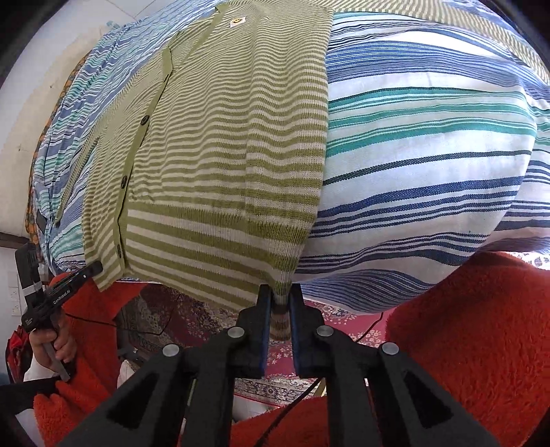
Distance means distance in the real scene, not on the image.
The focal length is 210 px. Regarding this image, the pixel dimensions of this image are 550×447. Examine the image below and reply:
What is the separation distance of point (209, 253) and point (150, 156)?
127mm

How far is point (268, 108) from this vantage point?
0.121 meters

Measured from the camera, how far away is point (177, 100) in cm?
17.9

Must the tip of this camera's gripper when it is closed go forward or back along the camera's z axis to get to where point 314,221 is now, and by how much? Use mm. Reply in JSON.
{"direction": "back", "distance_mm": 26}

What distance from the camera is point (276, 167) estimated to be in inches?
4.40

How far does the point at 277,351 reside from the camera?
0.595m

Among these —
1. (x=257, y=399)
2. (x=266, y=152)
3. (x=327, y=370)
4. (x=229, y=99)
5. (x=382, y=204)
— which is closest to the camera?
(x=327, y=370)

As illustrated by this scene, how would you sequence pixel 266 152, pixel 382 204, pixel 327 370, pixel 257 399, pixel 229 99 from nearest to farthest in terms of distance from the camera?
1. pixel 327 370
2. pixel 382 204
3. pixel 266 152
4. pixel 229 99
5. pixel 257 399

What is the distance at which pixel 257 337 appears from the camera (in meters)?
0.078

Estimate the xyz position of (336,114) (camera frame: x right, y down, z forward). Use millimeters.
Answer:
(34, -71, 105)

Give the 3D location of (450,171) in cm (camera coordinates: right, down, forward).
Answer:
(8.6, -3.3, 7.7)

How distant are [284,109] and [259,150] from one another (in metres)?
0.033

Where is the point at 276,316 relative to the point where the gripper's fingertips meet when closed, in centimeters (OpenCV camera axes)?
(-0.2, 0.8, -1.7)

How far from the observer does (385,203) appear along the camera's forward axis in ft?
0.305

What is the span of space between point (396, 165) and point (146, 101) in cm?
33.0

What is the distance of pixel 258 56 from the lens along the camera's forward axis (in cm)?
13.4

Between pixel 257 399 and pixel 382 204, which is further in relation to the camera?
pixel 257 399

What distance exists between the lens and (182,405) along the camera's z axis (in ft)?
0.168

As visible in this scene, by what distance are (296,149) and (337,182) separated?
2.9 cm

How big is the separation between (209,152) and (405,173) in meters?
0.125

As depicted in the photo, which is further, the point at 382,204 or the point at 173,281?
the point at 173,281

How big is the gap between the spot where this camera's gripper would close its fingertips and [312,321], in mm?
45

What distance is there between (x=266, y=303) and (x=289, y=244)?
0.031 meters

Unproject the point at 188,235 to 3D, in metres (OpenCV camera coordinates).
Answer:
(-0.063, -0.001, 0.140)

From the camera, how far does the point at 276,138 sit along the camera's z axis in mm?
116

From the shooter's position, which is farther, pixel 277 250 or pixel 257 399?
pixel 257 399

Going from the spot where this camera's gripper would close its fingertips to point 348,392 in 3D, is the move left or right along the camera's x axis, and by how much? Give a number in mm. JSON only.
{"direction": "right", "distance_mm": 19}
